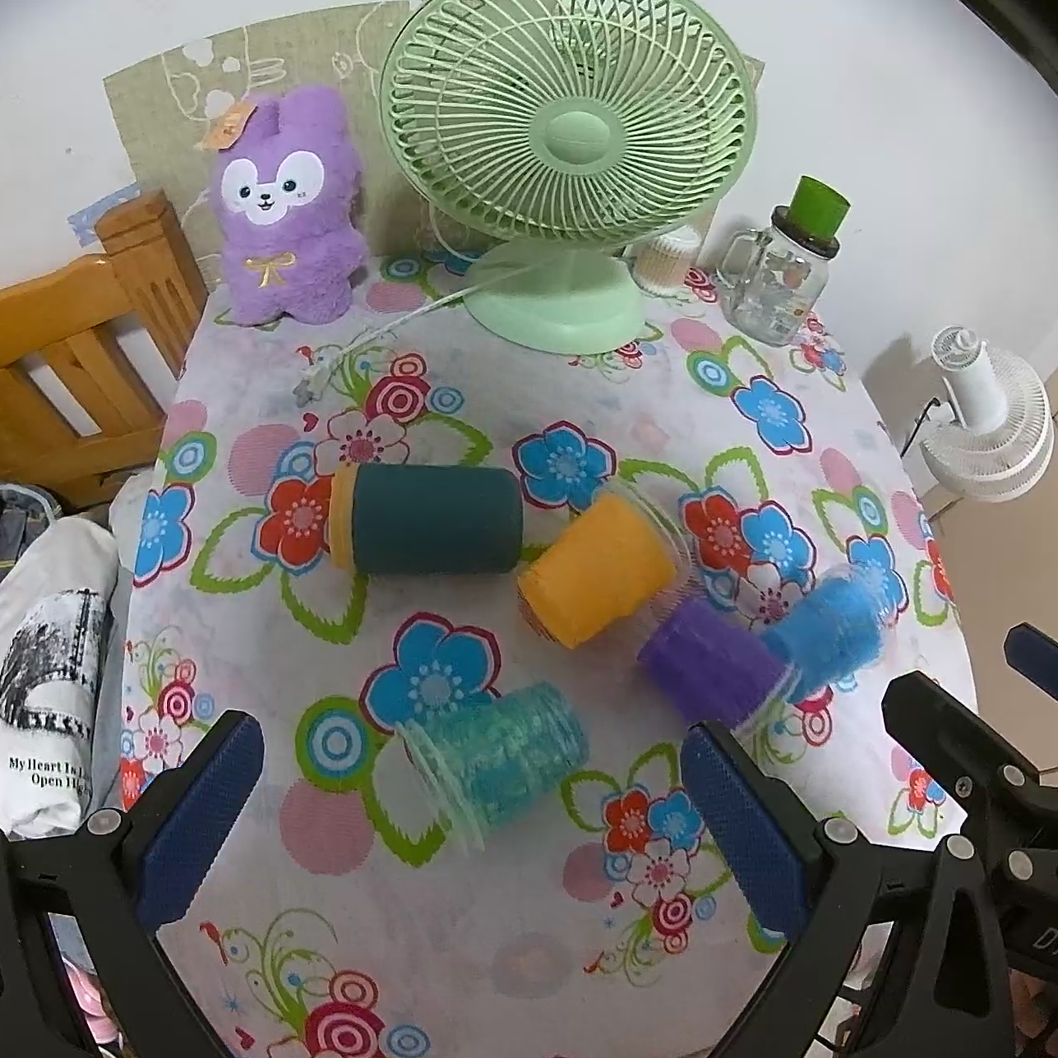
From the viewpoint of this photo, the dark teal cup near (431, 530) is 11.0 inches away.
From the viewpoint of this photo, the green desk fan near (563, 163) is 8.0 inches away.
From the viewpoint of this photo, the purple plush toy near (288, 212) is 12.2 inches away.
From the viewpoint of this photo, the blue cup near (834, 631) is 9.7 inches away.
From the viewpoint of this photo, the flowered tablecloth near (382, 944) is 9.1 inches away.
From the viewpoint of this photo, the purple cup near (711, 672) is 9.5 inches away.
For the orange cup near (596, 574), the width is 2.4 inches.
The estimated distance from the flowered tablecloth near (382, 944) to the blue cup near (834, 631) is 12.9 inches.
